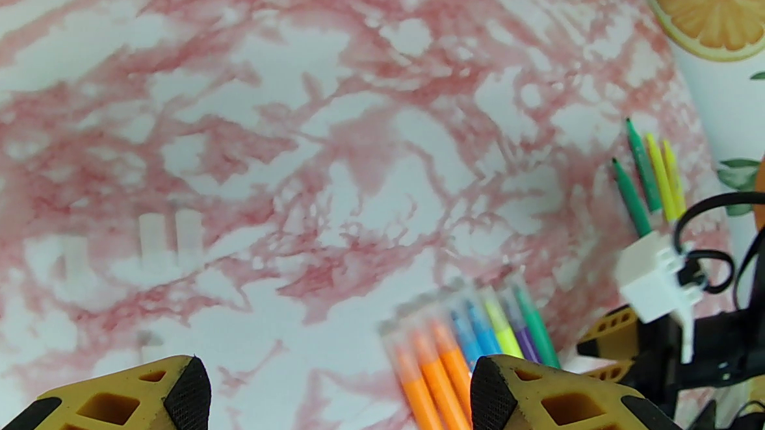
**The purple pen, left or right of the fingertips, and how much (cm)? Reply in plain English.**
13.7 cm to the right.

**What's the approach-axis offset to the purple pen from the fingertips (cm)? Reply in plain English.**
15.5 cm ahead.

